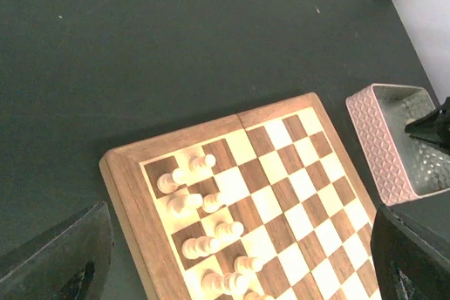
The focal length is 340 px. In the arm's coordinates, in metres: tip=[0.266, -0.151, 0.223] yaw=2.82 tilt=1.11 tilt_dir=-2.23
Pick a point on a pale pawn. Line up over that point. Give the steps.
Pale pawn: at (168, 182)
Going straight down, the gripper lands at: (82, 282)
Error right in the image ≈ 0.042 m
Error up in the image ≈ 0.074 m
Image right, in the arm's axes = (cos(yaw), sin(yaw)) = (cos(2.82), sin(2.82)) = (-0.949, 0.316)
Image up, in the arm's axes = (-sin(yaw), cos(yaw)) = (-0.316, -0.949)
Move = error right × image right + error up × image up = 0.042 × (-0.949, 0.316) + 0.074 × (-0.316, -0.949) = (-0.063, -0.057) m
New position = tip + move = (0.266, -0.151) + (-0.063, -0.057) = (0.203, -0.208) m
Distance to move = √((-0.063)² + (-0.057)²) = 0.085 m
Lined up before the move (within 0.02 m)? 0.085 ≥ 0.02, so no
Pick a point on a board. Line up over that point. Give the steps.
Board: at (285, 173)
Going straight down, the gripper lands at: (82, 282)
Error right in the image ≈ 0.174 m
Error up in the image ≈ 0.113 m
Image right, in the arm's axes = (cos(yaw), sin(yaw)) = (cos(2.82), sin(2.82)) = (-0.949, 0.316)
Image up, in the arm's axes = (-sin(yaw), cos(yaw)) = (-0.316, -0.949)
Move = error right × image right + error up × image up = 0.174 × (-0.949, 0.316) + 0.113 × (-0.316, -0.949) = (-0.201, -0.052) m
New position = tip + move = (0.266, -0.151) + (-0.201, -0.052) = (0.065, -0.203) m
Distance to move = √((-0.201)² + (-0.052)²) = 0.208 m
Lined up before the move (within 0.02 m)? 0.208 ≥ 0.02, so no
